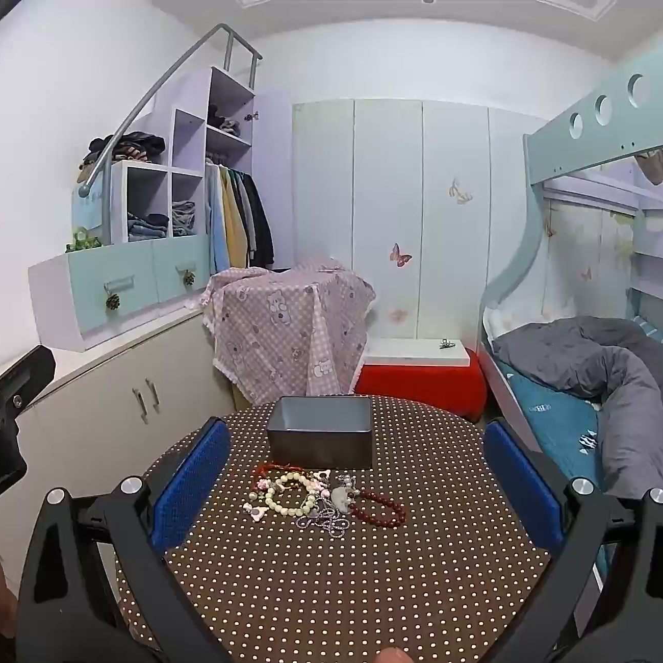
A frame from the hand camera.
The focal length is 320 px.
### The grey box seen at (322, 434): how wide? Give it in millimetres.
My estimate is 141 millimetres.

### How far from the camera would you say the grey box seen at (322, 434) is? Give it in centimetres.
About 39.2 centimetres from the camera.

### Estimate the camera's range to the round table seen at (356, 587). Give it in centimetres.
The depth is 23.3 centimetres.

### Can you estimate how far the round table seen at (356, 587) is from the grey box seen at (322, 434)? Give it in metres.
Close to 0.202 metres.

